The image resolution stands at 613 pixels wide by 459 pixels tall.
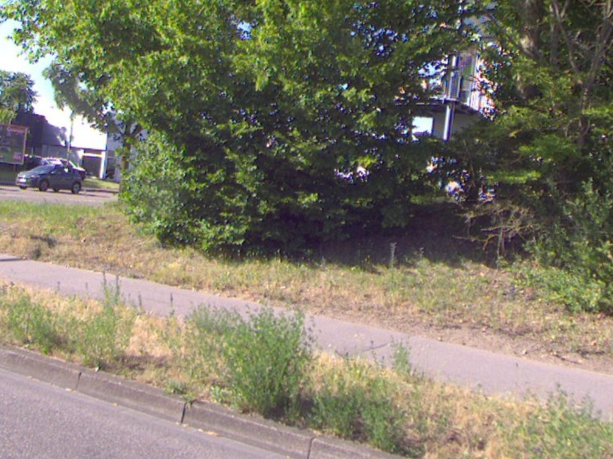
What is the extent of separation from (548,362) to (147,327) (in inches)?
165

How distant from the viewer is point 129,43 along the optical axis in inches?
503

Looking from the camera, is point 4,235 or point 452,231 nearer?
point 452,231

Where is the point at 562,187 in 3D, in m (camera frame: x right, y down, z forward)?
(3.28, -0.53, 10.83)

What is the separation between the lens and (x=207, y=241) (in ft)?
39.6

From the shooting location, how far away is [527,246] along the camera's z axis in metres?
11.5

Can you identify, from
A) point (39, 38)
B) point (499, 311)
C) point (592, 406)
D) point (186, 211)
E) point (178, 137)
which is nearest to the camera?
point (592, 406)

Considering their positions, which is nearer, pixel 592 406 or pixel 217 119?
pixel 592 406

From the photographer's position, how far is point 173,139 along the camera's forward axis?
12267mm

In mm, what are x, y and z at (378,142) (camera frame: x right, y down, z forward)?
(1018, -1214, 11974)

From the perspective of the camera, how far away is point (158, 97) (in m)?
11.9

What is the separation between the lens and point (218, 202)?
12654 millimetres

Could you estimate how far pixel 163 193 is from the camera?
44.1 feet

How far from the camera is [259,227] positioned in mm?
11884

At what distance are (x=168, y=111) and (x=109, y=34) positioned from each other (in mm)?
1535

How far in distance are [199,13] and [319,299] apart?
4611mm

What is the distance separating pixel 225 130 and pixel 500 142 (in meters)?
3.77

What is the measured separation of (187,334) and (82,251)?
5.40m

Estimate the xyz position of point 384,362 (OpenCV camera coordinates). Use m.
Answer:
(0.72, 1.20, 7.80)

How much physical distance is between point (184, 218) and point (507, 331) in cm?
518

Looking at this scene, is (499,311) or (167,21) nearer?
(499,311)

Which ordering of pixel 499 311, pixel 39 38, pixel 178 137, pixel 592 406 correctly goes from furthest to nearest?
pixel 39 38 > pixel 178 137 > pixel 499 311 > pixel 592 406

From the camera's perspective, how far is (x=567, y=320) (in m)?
9.73
